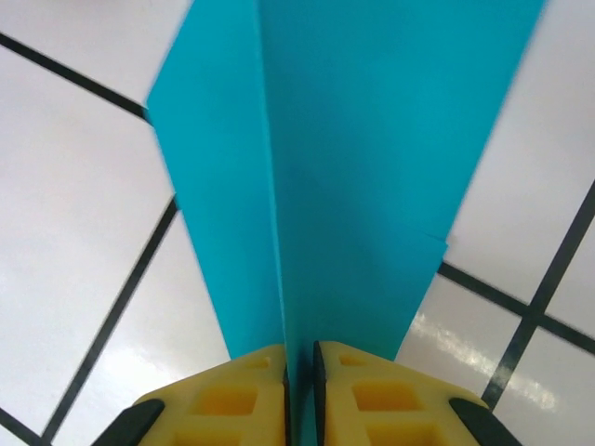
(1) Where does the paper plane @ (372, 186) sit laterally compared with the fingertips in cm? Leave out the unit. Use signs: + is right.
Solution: 1.8
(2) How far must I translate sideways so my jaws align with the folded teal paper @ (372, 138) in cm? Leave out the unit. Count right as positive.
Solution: 1.8
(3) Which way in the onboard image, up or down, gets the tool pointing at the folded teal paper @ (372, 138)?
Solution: up
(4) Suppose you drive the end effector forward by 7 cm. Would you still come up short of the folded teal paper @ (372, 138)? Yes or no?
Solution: No
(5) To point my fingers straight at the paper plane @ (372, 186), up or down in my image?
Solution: up
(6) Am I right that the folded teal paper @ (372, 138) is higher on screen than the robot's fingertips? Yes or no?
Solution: Yes
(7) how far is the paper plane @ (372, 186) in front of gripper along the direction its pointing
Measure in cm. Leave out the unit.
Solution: 2.6
